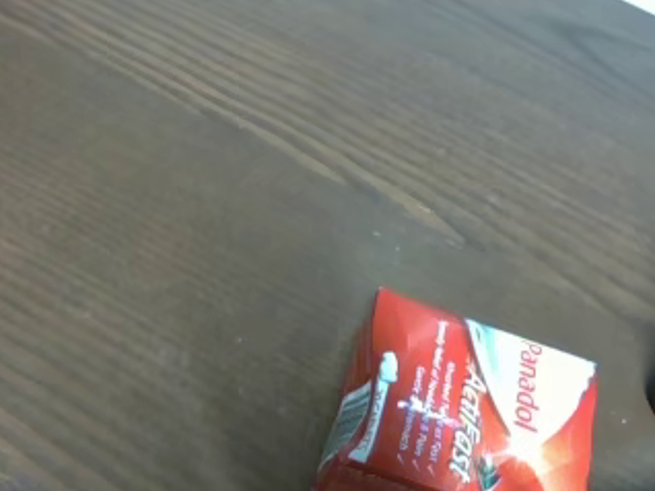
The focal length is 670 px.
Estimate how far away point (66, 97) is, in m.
0.301
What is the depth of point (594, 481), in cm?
25.2
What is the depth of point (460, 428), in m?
0.211
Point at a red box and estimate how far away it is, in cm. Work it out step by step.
Position in the image: (456, 456)
Edges: (345, 390), (587, 472)
Size in the image = √((587 - 345)² + (472 - 390)²) = 256 px
Real size ≈ 8.3 cm
Depth = focal length × real size / size in the image = 670 × 8.3 / 256 = 21.7 cm
